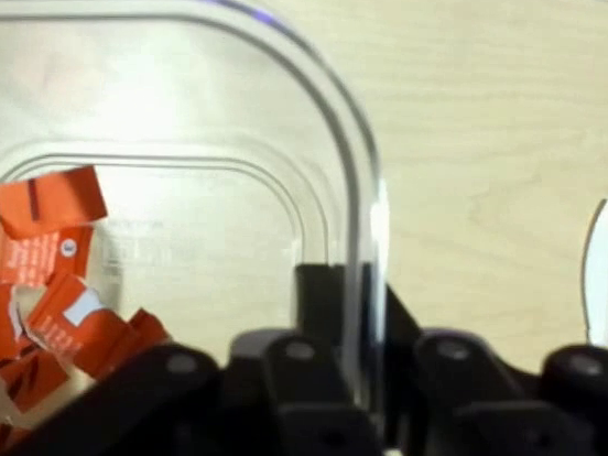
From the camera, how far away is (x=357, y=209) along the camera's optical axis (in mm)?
151

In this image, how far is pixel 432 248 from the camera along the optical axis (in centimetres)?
37.3

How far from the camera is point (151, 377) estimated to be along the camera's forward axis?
11.7 cm

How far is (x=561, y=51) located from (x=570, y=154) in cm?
4.9

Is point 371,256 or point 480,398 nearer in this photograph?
point 480,398

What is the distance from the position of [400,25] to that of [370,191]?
231mm

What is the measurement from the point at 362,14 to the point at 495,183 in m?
0.099

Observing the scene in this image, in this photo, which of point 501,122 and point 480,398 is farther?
point 501,122

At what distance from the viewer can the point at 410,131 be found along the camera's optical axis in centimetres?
36.9

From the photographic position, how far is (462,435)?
0.353 feet

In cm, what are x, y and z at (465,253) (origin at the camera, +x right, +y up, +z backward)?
(7.2, -1.2, -38.1)

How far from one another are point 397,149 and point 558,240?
3.80 inches

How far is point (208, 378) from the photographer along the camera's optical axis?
0.389 feet

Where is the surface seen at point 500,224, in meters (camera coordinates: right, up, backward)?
(0.089, 0.002, -0.389)

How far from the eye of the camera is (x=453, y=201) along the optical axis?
378 mm

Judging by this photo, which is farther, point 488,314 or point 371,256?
point 488,314

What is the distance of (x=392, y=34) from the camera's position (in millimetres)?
364

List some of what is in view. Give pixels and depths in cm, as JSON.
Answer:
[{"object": "white knife", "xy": [598, 272], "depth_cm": 41.1}]
